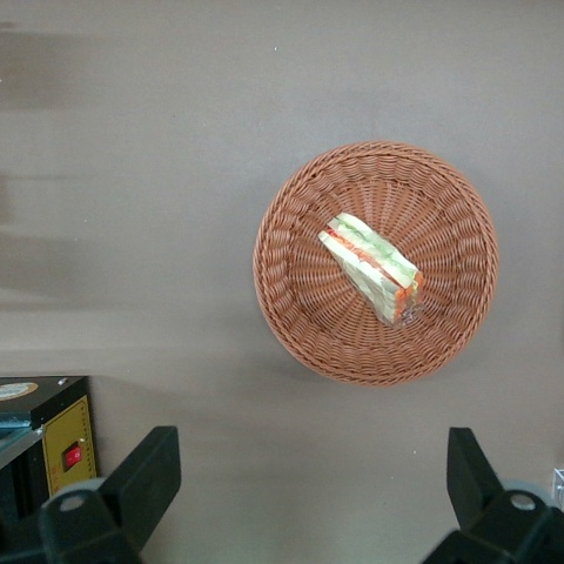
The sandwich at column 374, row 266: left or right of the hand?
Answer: right
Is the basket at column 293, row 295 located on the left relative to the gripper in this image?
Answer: Yep.
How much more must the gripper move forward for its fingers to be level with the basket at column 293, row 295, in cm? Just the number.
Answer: 42.5
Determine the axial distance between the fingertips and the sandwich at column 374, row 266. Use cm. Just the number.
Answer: 34.5
